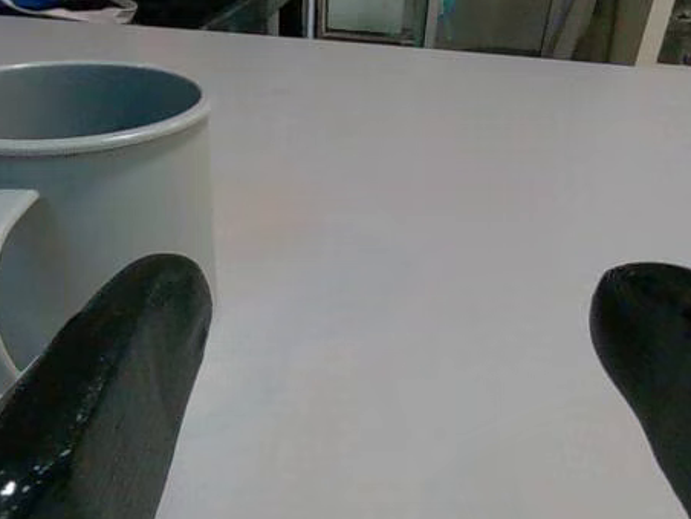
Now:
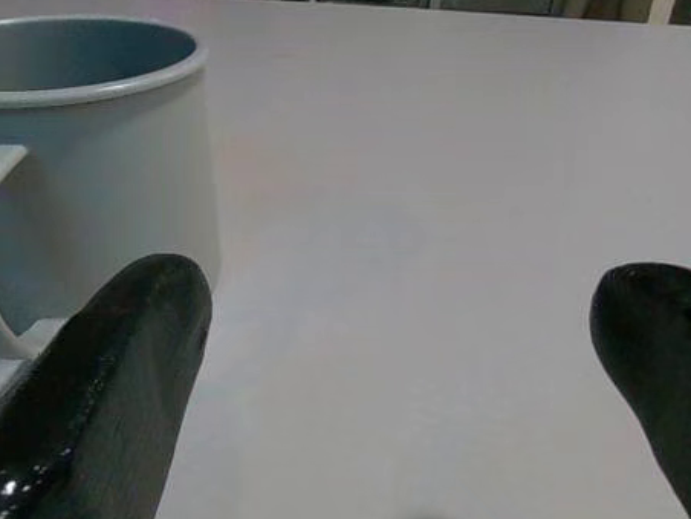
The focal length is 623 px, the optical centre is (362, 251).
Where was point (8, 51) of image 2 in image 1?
[19, 93]
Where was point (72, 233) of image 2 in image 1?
[78, 273]
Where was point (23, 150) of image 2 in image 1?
[35, 195]
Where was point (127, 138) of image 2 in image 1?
[135, 184]
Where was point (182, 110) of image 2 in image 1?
[187, 157]
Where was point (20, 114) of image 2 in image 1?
[34, 161]
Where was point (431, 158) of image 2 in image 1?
[425, 198]
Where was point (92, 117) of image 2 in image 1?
[102, 164]
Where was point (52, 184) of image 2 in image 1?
[61, 227]
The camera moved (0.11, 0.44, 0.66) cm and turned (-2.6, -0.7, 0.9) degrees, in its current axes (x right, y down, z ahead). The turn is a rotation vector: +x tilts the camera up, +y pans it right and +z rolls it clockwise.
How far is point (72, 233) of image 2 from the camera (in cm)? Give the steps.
Same point in image 1: (78, 273)
Lens distortion: small
Without the rotation = (78, 273) rotated by (2.6, 0.7, -0.9) degrees = (88, 249)
Shift in x = 88 - 72 = 16 px
Pixels from centre = 88 - 362 = -274 px
Depth = (focal length × move right - pixels from centre × move ahead) / shift = (623 × 0.11 - (-274) × 0.66) / 16 = (68.53 - (-180.84)) / 16 = 249.37 / 16 = 15.6 cm
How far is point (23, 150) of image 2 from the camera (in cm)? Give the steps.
Same point in image 1: (35, 195)
Lens distortion: small
Without the rotation = (35, 195) rotated by (2.6, 0.7, -0.9) degrees = (42, 172)
Shift in y = 172 - 150 = 22 px
Pixels from centre = 172 - 251 = -79 px
Depth = (focal length × move down - pixels from centre × move ahead) / shift = (623 × 0.44 - (-79) × 0.66) / 22 = (274.12 - (-52.14)) / 22 = 326.26 / 22 = 14.8 cm
